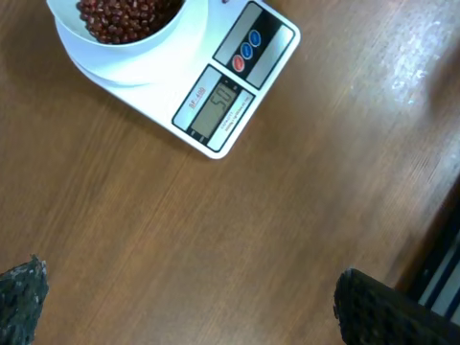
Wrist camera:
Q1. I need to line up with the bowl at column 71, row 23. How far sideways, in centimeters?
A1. 9.9 cm left

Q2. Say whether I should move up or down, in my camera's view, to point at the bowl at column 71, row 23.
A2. up

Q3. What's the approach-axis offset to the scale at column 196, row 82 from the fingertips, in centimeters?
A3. 23.3 cm

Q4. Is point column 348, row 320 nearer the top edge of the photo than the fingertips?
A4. no

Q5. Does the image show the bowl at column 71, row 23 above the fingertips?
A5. yes

